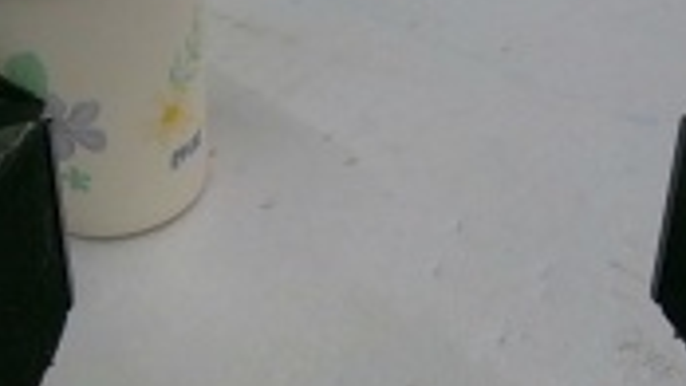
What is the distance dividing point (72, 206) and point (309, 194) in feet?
0.225

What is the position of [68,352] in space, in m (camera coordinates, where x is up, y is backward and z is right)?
(-0.040, -0.209, -0.069)

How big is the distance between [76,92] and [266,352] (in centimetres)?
7.9

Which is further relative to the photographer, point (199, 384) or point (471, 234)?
point (471, 234)

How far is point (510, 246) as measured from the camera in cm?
23.9

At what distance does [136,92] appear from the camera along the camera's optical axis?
0.212m

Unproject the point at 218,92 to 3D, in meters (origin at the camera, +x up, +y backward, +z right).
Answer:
(0.035, -0.296, -0.043)

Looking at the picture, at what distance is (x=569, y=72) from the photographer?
304 millimetres

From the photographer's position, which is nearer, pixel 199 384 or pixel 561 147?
pixel 199 384

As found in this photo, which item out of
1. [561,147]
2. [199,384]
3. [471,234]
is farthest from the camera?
[561,147]

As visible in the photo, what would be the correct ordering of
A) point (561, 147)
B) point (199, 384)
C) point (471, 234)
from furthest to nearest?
1. point (561, 147)
2. point (471, 234)
3. point (199, 384)

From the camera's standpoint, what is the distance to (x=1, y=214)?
8.9 centimetres

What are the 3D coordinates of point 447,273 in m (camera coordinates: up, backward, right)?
(-0.022, -0.230, 0.028)

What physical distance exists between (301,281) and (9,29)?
96 mm

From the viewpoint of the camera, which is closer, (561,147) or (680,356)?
(680,356)

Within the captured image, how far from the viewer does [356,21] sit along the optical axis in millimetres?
332

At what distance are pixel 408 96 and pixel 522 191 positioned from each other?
58mm

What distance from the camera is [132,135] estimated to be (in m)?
0.219

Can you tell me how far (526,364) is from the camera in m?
0.208

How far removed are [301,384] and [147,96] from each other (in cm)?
8.1

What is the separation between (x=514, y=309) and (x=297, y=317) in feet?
0.183

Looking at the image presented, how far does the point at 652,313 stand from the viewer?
220mm

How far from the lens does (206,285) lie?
0.227 m
